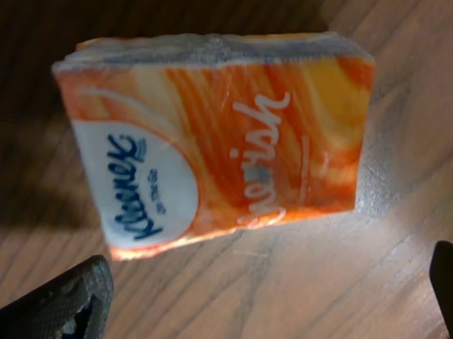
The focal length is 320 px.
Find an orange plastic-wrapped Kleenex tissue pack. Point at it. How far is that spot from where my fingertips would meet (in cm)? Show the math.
Where the fingertips would meet: pixel (263, 278), depth ~ 9.5 cm
Orange plastic-wrapped Kleenex tissue pack: pixel (223, 143), depth ~ 7.5 cm
Forward = object depth - fingertip depth = 7.5 - 9.5 = -2.0 cm
Right of the fingertips ~ -0.9 cm
Down from the fingertips ~ -3.9 cm
Total distance = sqrt(forward**2 + right**2 + down**2) = sqrt((-2.0)**2 + (-0.9)**2 + (-3.9)**2) = 4.5 cm
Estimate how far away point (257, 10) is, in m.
0.092
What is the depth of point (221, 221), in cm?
8.4
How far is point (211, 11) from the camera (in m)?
0.089
